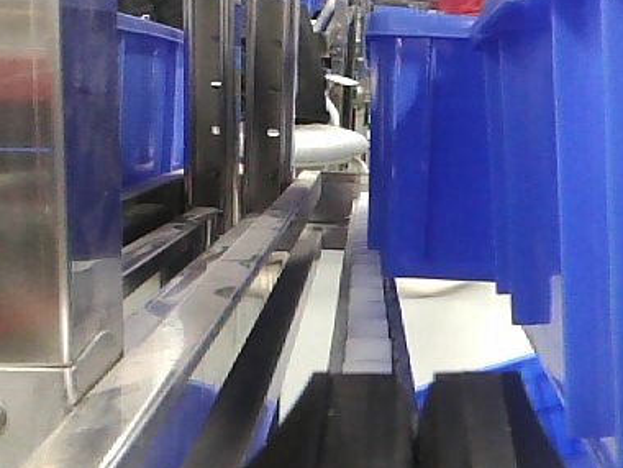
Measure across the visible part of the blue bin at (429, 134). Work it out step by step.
True span ~ 17.0 cm
Edge pixels: (429, 11), (431, 276)
Span in pixels = sqrt((431 - 429)**2 + (276 - 11)**2) = 265 px
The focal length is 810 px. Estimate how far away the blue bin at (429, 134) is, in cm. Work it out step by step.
Depth = focal length * true span / span in pixels = 810 * 17.0 / 265 = 52.0 cm
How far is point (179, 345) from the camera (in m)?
0.297
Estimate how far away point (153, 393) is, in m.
0.251
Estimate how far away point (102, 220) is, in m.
0.252
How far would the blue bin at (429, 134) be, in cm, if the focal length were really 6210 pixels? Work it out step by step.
Depth = focal length * true span / span in pixels = 6210 * 17.0 / 265 = 398.4 cm
